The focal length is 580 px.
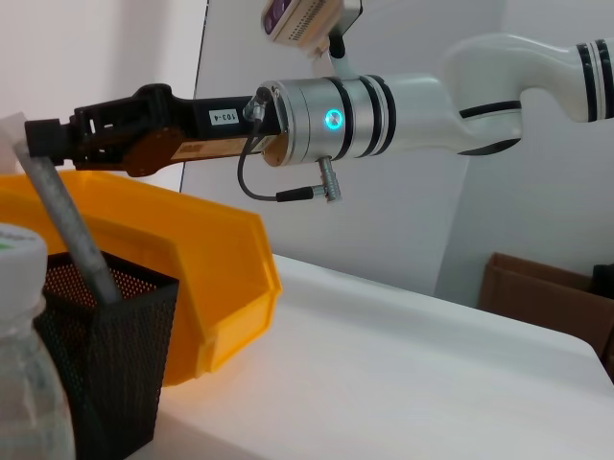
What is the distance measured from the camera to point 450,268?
3.10 meters

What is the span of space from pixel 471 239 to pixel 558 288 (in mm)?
601

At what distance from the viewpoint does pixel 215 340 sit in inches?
15.93

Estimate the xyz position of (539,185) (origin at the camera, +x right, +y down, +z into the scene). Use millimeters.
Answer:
(1177, -234, 2904)

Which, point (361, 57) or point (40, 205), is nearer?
point (40, 205)

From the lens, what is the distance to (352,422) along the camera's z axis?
44.6 cm

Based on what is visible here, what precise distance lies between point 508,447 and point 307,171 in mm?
477

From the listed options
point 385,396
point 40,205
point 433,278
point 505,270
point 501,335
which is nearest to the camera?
point 40,205

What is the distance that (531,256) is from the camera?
2.98 m

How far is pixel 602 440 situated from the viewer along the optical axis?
0.50 metres

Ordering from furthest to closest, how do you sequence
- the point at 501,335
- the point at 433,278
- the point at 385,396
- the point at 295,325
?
the point at 433,278 → the point at 501,335 → the point at 295,325 → the point at 385,396

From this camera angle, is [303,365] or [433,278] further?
[433,278]

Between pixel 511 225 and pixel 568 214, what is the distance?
0.868 ft

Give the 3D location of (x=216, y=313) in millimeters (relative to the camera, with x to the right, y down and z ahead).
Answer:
(-72, 70, 500)

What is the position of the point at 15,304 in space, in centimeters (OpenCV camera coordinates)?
(-7.2, 1.8, 14.9)

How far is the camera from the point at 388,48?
2.544ft

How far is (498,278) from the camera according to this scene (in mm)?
2660

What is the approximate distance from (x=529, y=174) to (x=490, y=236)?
0.36 m

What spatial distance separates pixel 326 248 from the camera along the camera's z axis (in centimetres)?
85.5

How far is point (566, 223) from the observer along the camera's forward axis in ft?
9.54

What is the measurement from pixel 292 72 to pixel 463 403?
0.49m

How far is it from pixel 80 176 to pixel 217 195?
1.112 feet
